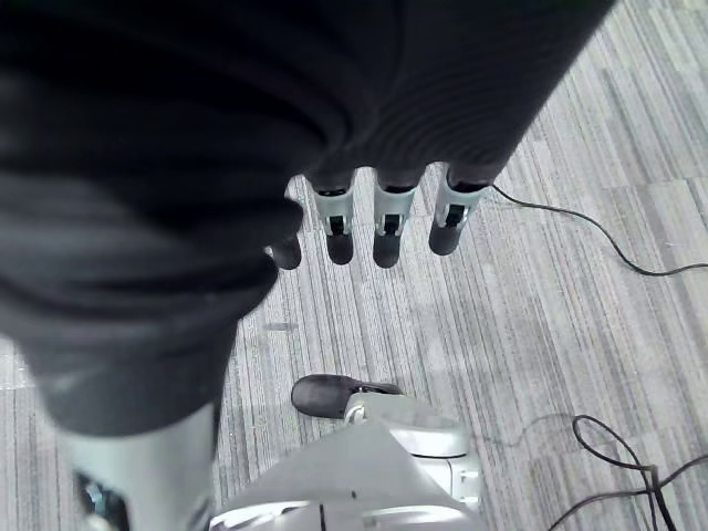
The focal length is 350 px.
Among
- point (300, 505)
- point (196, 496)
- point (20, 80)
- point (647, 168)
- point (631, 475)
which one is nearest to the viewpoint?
point (20, 80)

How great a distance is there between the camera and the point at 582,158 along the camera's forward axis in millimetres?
718

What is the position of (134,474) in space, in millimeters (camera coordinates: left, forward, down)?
(44, 77, 42)

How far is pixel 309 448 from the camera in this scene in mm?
192

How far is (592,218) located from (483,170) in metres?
0.74

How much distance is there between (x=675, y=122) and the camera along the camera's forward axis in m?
0.74

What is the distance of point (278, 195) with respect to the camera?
0.07 metres

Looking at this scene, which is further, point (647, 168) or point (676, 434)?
point (647, 168)

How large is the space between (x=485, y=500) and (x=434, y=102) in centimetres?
66.6

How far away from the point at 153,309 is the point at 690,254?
3.122 ft

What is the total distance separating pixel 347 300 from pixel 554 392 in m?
0.39

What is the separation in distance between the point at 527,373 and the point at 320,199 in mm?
602

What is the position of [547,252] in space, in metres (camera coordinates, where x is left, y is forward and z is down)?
(-0.402, 0.670, -0.056)

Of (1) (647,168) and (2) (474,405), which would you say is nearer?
(2) (474,405)

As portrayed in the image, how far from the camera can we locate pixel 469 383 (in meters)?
0.61

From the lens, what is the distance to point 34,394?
22.65 inches

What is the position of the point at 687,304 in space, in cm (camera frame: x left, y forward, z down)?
(-66.1, 65.4, 4.2)

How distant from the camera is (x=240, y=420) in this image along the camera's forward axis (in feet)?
1.94

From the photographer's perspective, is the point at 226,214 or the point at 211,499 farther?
the point at 211,499

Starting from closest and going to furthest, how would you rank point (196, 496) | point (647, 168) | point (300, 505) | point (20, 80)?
1. point (20, 80)
2. point (196, 496)
3. point (300, 505)
4. point (647, 168)

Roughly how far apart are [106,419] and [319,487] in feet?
0.37

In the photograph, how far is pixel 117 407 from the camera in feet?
0.22

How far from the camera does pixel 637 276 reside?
26.20 inches
